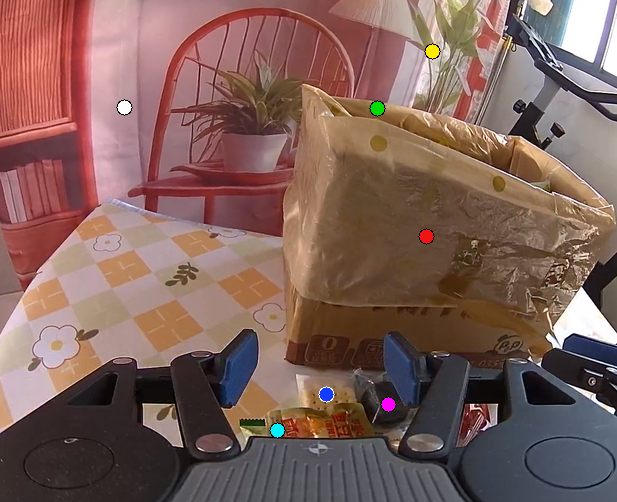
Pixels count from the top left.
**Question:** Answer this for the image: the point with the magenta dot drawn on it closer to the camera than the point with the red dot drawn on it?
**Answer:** Nope

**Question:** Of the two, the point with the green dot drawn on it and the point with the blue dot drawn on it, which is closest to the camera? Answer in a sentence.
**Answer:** The nearer one is the point with the blue dot drawn on it.

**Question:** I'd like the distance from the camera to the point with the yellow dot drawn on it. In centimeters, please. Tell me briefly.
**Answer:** Close to 75.1 cm.

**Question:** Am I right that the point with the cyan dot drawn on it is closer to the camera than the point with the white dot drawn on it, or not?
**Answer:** Yep

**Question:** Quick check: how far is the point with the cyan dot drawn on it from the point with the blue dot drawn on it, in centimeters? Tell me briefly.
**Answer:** Approximately 5.7 cm.

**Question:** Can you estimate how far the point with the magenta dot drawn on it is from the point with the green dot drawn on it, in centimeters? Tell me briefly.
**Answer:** Straight line: 31.4 cm.

